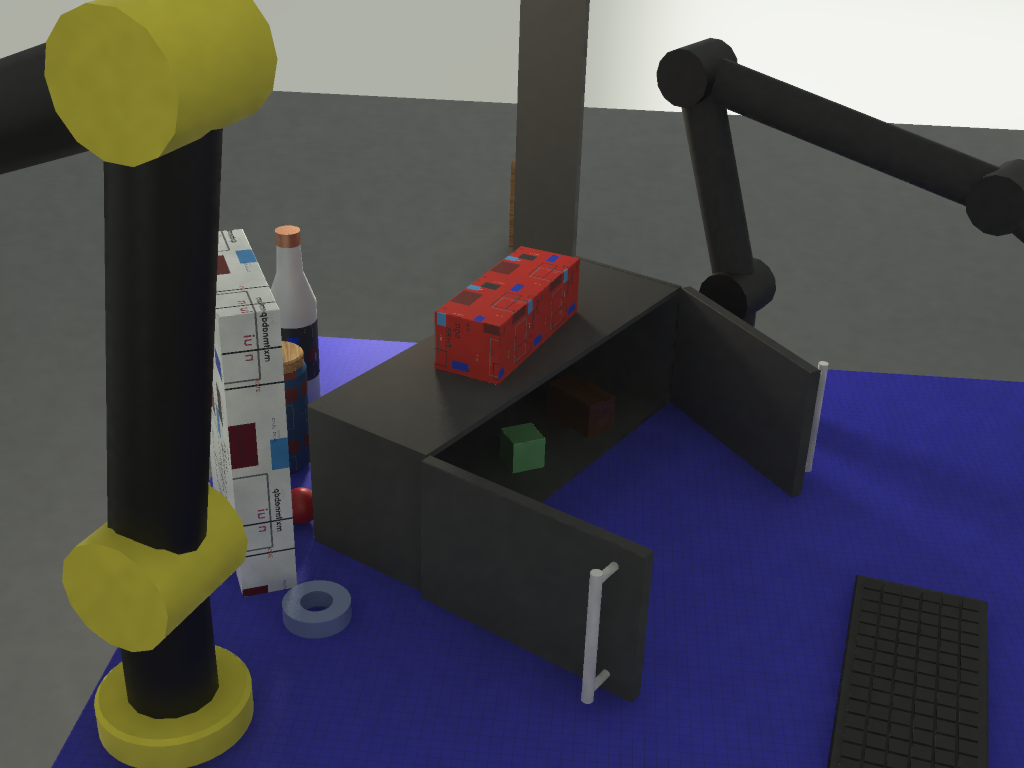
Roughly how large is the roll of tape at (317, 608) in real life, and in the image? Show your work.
Physical size ≈ 6.4 cm
Edge pixels: (283, 611), (350, 607)
Size in pixels = √((350 − 283)² + (611 − 607)²) = 67 px
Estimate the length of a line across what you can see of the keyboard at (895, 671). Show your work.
Physical size ≈ 13.7 cm
Edge pixels: (841, 671), (987, 671)
Size in pixels = 987 − 841 = 146 px
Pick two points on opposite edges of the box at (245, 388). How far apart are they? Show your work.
Physical size ≈ 36.6 cm
Edge pixels: (235, 230), (258, 593)
Size in pixels = √((258 − 235)² + (593 − 230)²) = 364 px
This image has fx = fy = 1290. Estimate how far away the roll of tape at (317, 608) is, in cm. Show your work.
Distance from the camera = focal length × physical size ÷ size in pixels = 1290 × 6.4 ÷ 67 = 123.2 cm
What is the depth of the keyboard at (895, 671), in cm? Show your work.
Distance from the camera = focal length × physical size ÷ size in pixels = 1290 × 13.7 ÷ 146 = 121.0 cm
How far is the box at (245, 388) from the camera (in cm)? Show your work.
Distance from the camera = focal length × physical size ÷ size in pixels = 1290 × 36.6 ÷ 364 = 129.7 cm
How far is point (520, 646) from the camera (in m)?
1.223
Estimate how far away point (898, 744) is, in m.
1.103
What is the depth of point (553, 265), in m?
1.457
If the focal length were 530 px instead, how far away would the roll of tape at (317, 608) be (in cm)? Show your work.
Distance from the camera = focal length × physical size ÷ size in pixels = 530 × 6.4 ÷ 67 = 50.6 cm
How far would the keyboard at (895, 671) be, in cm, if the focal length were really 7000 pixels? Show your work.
Distance from the camera = focal length × physical size ÷ size in pixels = 7000 × 13.7 ÷ 146 = 656.8 cm
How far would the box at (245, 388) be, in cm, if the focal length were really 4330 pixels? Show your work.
Distance from the camera = focal length × physical size ÷ size in pixels = 4330 × 36.6 ÷ 364 = 435.4 cm
